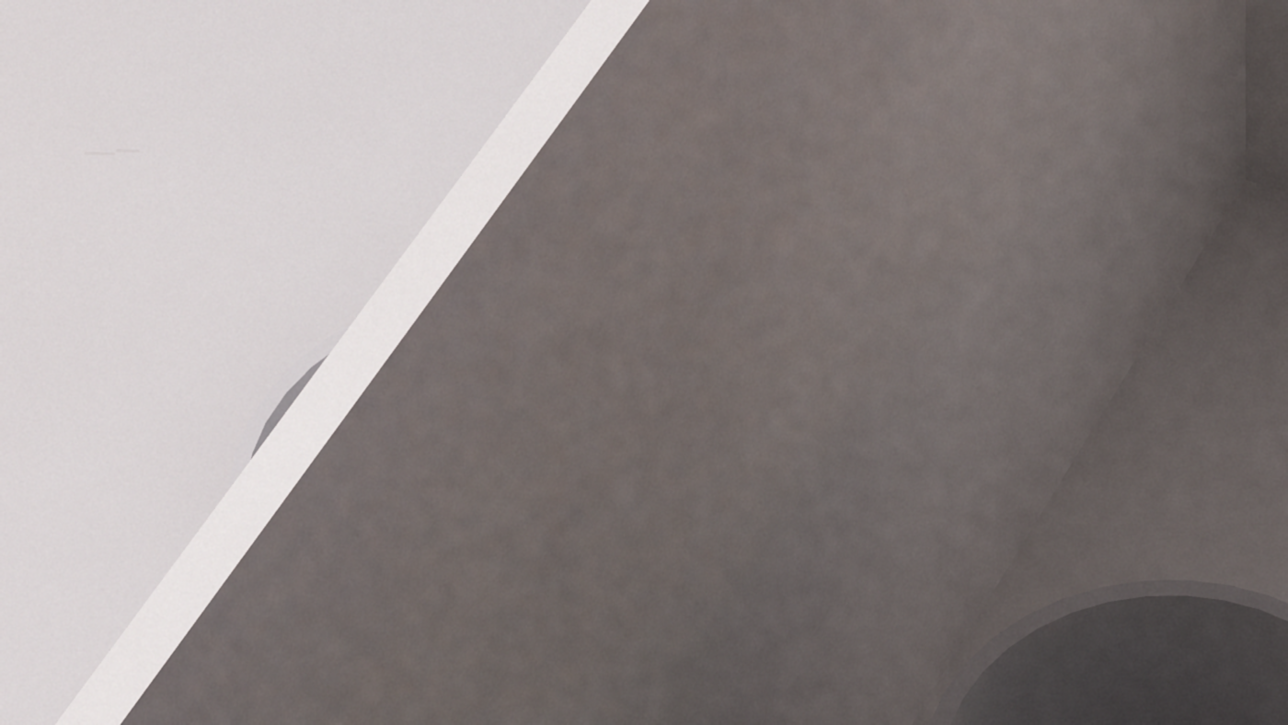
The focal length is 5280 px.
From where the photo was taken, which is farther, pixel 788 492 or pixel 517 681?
pixel 788 492

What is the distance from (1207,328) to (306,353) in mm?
159

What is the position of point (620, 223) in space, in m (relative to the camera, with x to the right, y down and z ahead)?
(-0.003, -0.019, 0.705)

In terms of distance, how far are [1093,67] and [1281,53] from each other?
79 millimetres

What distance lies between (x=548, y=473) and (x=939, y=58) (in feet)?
0.395

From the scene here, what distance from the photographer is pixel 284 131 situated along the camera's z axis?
0.993 meters

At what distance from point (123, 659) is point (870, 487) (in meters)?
0.226

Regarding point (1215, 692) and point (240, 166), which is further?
point (240, 166)

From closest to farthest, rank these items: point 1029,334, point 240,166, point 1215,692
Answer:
point 1215,692 < point 1029,334 < point 240,166

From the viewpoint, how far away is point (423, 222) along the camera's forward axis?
38.34 inches

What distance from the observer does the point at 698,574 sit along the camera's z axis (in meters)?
0.771

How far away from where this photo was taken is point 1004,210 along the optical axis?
84.4cm

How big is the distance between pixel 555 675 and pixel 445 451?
67 millimetres

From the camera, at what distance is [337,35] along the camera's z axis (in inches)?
39.73

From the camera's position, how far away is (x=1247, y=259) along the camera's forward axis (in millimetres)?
946

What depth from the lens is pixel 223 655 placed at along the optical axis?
63.5 centimetres

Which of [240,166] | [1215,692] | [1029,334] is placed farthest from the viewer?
[240,166]

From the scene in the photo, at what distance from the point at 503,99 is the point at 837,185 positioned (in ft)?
0.749

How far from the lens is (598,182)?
0.694 m

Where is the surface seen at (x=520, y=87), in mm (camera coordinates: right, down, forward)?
(-23, -52, 995)

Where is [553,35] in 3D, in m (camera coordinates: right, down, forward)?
(-0.017, -0.062, 1.004)

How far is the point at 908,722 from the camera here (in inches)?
34.63
